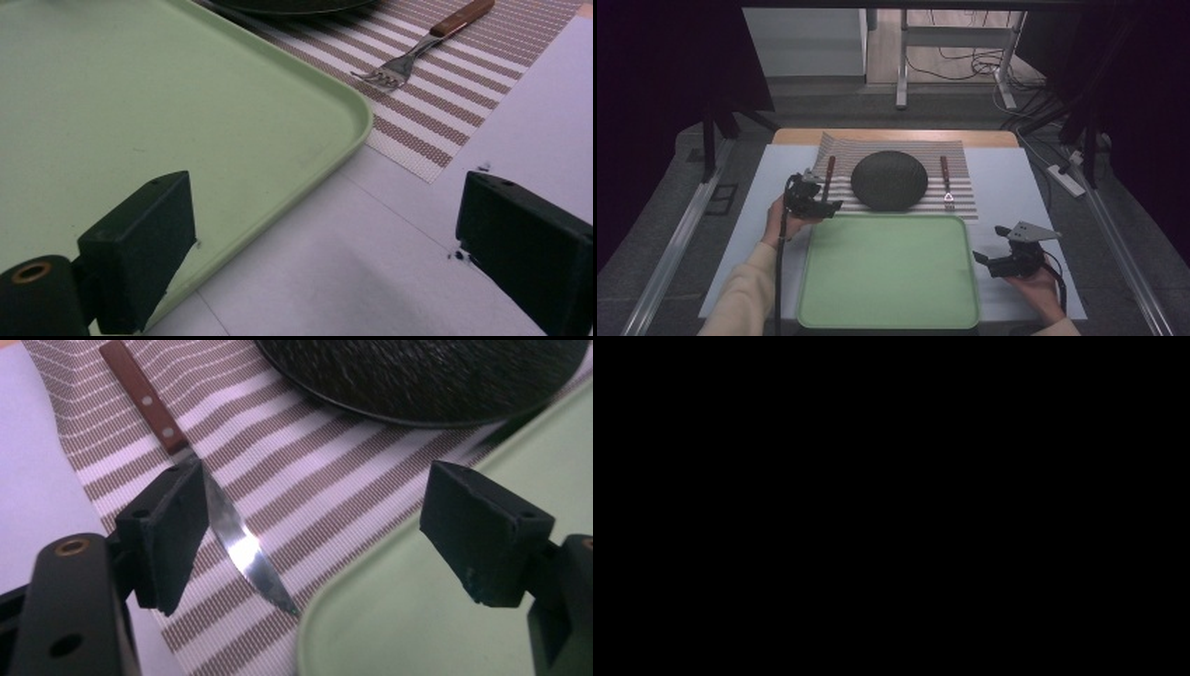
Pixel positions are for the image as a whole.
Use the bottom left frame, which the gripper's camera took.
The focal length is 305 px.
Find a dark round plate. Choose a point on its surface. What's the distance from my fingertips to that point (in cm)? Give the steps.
Where the fingertips would meet: pixel (310, 495), depth ≈ 10.8 cm
Dark round plate: pixel (427, 375), depth ≈ 17.4 cm
Forward = object depth - fingertip depth = 17.4 - 10.8 = 6.6 cm
Right of the fingertips ≈ 7.1 cm
Down from the fingertips ≈ -7.2 cm
Total distance = sqrt(forward^2 + right^2 + down^2) = sqrt(6.6^2 + 7.1^2 + (-7.2)^2) = 12.1 cm
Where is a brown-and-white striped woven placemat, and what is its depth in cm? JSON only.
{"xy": [336, 493], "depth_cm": 16.0}
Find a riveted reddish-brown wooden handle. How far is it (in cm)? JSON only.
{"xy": [156, 415], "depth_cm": 17.3}
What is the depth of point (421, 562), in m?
0.14
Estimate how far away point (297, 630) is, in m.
0.14
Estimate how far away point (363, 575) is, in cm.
14.0
